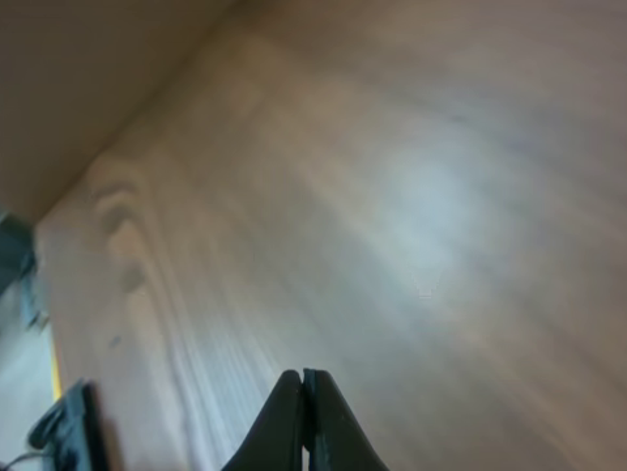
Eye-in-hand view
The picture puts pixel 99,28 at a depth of 63.6 cm.
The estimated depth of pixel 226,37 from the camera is 68.1 cm.
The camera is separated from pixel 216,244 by 49.3 cm.
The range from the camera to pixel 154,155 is 64.5 cm.
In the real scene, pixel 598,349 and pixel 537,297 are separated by 4.8 cm, point to point.
